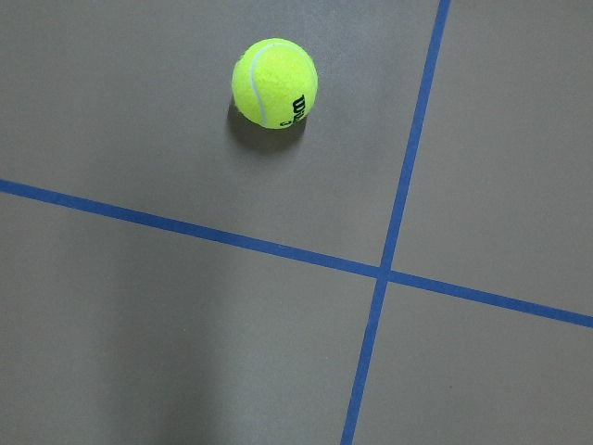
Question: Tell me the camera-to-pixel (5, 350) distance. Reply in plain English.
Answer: The distance from the camera to pixel (5, 350) is 13.6 inches.

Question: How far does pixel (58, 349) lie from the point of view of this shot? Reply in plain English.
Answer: In this image, the depth of pixel (58, 349) is roughly 13.8 inches.

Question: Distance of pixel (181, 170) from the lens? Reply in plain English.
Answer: Pixel (181, 170) has a depth from the camera of 14.4 inches.

